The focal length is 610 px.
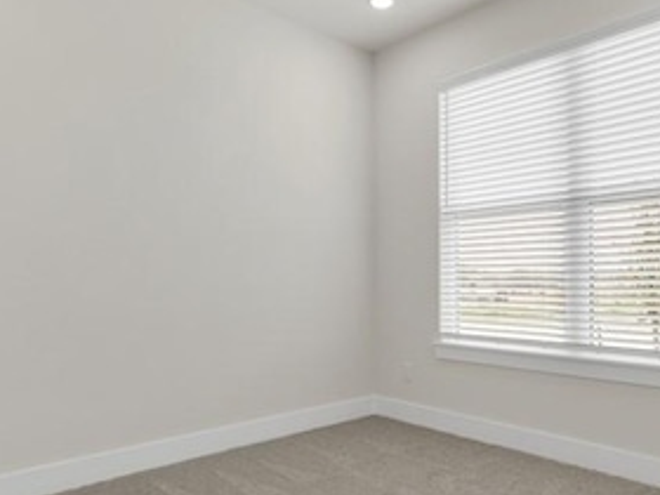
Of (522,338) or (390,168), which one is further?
(390,168)

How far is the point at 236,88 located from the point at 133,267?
1255 millimetres

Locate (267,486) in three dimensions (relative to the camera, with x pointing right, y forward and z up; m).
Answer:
(-0.30, 2.98, -1.16)

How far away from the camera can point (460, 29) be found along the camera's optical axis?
3.92 metres

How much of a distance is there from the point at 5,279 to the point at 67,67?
41.8 inches

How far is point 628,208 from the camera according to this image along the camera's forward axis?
10.1 ft

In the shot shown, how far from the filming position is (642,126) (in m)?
3.00

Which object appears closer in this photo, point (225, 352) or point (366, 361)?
point (225, 352)

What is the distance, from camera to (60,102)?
302 centimetres

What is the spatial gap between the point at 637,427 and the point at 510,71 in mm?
2105

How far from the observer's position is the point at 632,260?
305 centimetres

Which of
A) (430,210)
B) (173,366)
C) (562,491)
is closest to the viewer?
(562,491)

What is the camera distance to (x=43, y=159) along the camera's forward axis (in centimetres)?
296

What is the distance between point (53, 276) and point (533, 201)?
103 inches

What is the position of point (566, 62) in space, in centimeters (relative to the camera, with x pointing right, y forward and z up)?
(132, 335, 103)

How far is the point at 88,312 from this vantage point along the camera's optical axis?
3112mm

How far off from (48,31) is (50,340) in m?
1.48

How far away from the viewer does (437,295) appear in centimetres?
408

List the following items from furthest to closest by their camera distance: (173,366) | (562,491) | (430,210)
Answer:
(430,210)
(173,366)
(562,491)

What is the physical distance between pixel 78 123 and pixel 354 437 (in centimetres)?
239

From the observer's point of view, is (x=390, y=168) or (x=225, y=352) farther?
(x=390, y=168)

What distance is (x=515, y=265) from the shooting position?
3653 millimetres

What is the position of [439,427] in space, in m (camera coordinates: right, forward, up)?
(0.72, 3.95, -1.17)
